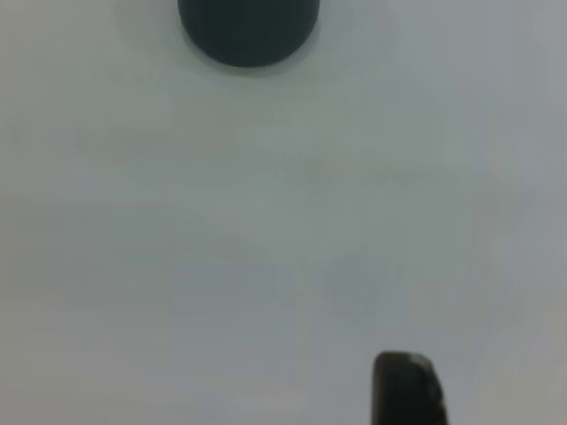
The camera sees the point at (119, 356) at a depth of forty-nine centimetres.
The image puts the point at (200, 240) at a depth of fifty-three centimetres.
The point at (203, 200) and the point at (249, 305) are seven centimetres apart.
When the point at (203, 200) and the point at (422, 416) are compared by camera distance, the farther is the point at (203, 200).
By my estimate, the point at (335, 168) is fifty-six centimetres from the camera.
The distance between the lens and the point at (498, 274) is fifty-three centimetres.
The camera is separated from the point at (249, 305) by fifty-one centimetres.
